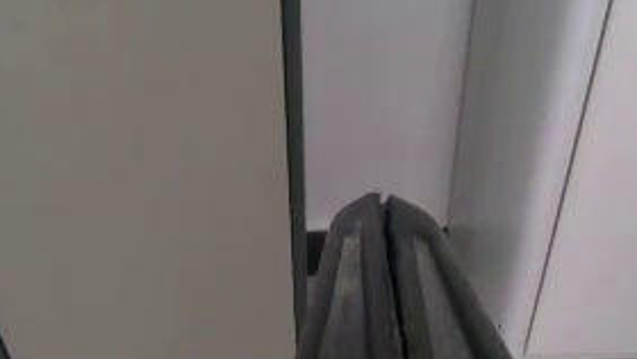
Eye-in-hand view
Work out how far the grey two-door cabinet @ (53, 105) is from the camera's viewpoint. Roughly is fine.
45 centimetres
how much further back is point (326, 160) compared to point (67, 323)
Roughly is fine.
24 centimetres
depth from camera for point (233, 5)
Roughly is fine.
42 centimetres
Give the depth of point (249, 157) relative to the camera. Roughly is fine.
48 centimetres
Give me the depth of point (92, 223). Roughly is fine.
50 centimetres
